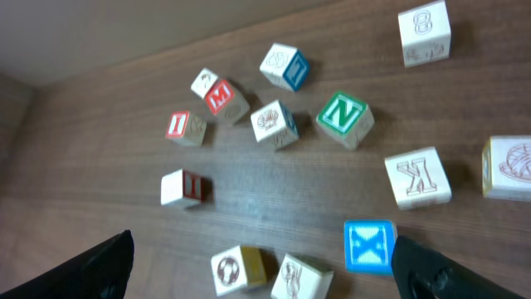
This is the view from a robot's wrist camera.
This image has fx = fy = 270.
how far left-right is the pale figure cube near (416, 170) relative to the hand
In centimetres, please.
right: 9.4
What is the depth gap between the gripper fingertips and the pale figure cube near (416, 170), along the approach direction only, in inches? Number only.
2.9
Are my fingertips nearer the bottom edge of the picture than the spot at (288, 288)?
no
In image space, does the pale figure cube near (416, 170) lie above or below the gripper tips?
above
